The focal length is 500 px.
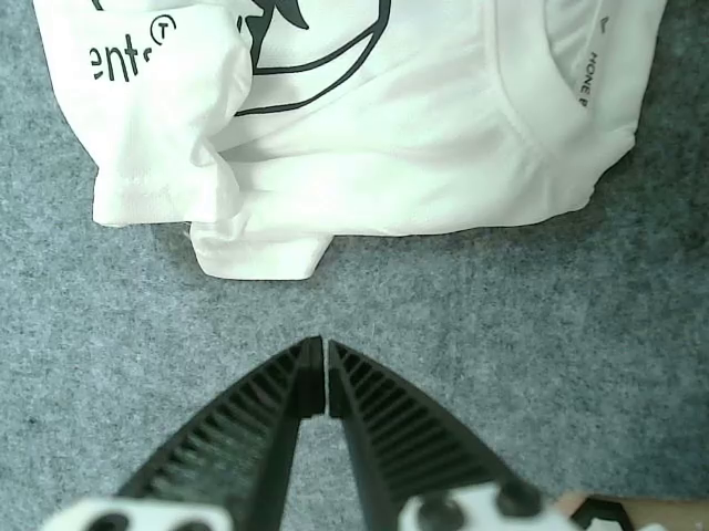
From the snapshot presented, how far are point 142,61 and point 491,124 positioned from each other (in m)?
0.138

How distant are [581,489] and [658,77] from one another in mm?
163

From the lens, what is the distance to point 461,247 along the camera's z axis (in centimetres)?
20.6

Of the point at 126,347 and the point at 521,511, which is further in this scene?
the point at 126,347

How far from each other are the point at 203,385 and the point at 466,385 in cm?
12.6

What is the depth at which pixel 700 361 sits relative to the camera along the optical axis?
19.2 centimetres

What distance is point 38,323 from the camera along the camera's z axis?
0.261 m

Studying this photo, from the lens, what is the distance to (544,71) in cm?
17.4

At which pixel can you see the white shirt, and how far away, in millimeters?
(366, 133), 195 millimeters

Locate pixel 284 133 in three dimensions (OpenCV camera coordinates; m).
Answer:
(-0.028, -0.054, 0.204)

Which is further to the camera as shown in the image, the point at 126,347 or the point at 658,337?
the point at 126,347

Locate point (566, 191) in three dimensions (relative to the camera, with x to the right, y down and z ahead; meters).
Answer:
(0.078, -0.027, 0.182)

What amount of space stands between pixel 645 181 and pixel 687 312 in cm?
5.2

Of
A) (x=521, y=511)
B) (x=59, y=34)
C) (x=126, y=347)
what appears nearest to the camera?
(x=521, y=511)

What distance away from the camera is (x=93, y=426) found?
26.4 cm

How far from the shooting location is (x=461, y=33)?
180 millimetres

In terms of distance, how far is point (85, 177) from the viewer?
9.49 inches

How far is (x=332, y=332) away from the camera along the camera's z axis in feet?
0.737
